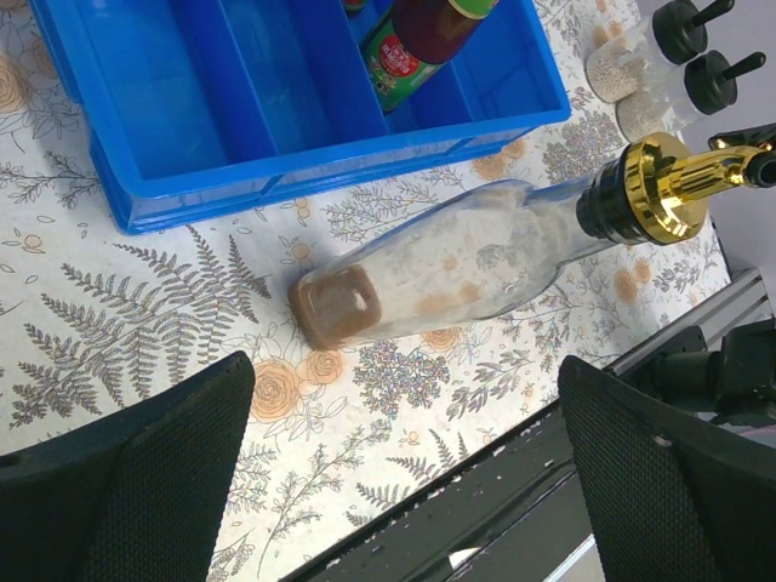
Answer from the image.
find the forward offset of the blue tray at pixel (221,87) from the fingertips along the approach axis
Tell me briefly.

Roughly 23.8 cm.

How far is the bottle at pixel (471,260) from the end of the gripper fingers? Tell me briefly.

7.8 cm from the fingertips.

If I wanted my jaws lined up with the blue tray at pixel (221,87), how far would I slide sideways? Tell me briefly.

Roughly 12.3 cm left.

